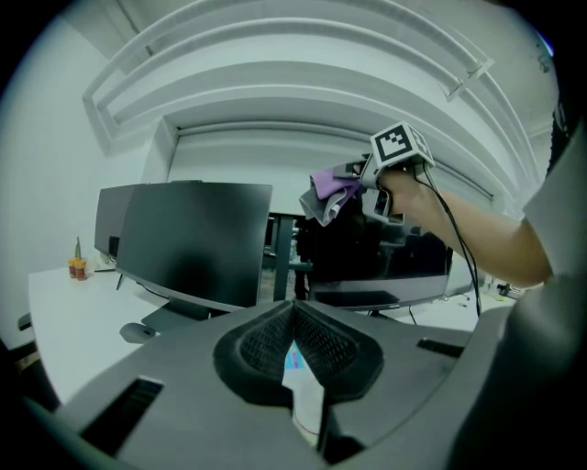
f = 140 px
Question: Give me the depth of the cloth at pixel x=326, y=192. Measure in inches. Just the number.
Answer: 11.6

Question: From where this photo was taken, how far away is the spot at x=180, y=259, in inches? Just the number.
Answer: 12.1

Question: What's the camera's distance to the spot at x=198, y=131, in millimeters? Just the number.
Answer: 789

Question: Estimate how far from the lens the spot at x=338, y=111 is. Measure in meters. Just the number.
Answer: 0.648

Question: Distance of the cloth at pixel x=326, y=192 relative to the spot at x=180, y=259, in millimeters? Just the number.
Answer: 407

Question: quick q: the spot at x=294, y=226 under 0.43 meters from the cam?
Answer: no

